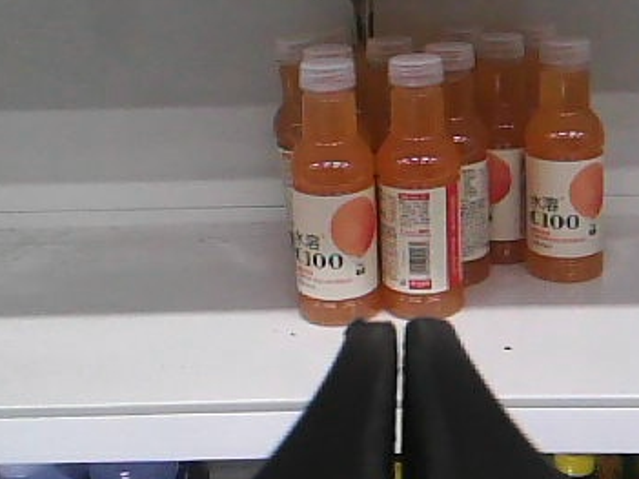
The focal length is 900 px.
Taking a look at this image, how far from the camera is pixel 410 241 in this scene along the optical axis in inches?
25.94

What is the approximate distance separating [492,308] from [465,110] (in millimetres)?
155

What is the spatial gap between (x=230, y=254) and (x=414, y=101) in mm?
268

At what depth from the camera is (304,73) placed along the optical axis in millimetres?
632

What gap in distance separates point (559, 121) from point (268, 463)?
64.7cm

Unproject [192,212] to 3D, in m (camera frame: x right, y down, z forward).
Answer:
(-0.126, -0.027, 0.908)

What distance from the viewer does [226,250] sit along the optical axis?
840 millimetres

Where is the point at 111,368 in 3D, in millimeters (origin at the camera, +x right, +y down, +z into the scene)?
(-142, 88, 650)

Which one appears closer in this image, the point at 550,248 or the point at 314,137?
the point at 314,137

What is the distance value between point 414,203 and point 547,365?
5.70 inches

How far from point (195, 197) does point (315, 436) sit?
0.827m

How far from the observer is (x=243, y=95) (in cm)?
86.6

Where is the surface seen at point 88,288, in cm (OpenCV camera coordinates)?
(-19.2, 4.0, 78.2)

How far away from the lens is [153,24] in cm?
85.1

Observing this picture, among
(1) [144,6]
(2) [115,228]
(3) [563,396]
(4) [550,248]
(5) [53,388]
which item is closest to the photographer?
(3) [563,396]

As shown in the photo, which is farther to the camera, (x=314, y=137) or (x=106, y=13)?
(x=106, y=13)

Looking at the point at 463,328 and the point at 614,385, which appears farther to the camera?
the point at 463,328

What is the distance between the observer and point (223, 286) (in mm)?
764

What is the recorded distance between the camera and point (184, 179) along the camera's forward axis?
89.9 cm

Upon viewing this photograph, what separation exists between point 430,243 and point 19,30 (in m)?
0.464

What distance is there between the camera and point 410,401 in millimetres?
100

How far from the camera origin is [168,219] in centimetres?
91.2

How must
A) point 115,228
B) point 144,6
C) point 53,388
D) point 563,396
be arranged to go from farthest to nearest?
point 115,228, point 144,6, point 53,388, point 563,396
